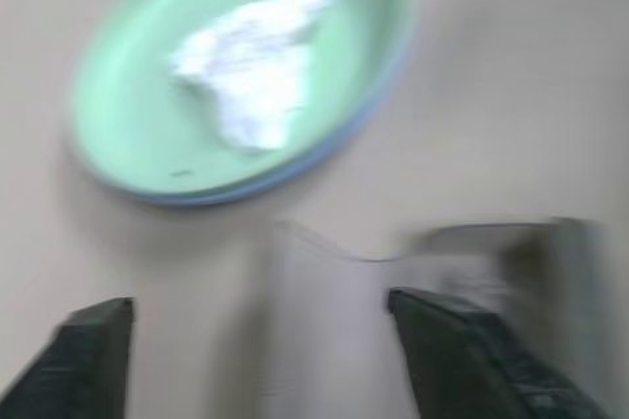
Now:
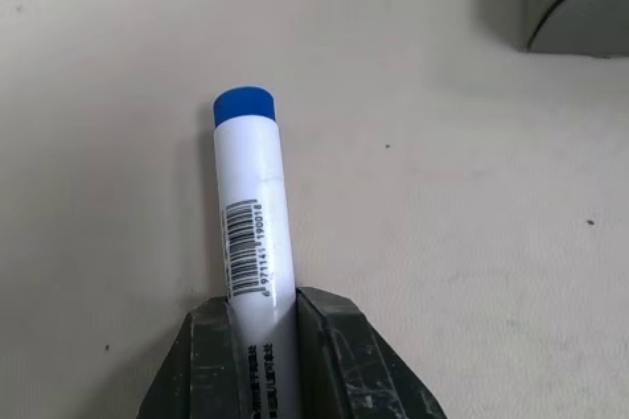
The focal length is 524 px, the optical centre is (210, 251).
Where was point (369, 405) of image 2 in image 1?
on the gripper
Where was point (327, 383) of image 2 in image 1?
on the gripper
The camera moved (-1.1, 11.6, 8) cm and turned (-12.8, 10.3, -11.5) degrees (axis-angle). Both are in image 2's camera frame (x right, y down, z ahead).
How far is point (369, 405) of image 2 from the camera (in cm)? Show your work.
Match in image 1: it moves with the camera, so can't triangulate
Depth ≈ 6.5 cm
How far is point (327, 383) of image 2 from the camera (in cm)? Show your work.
Match in image 1: it moves with the camera, so can't triangulate
Depth ≈ 7.2 cm
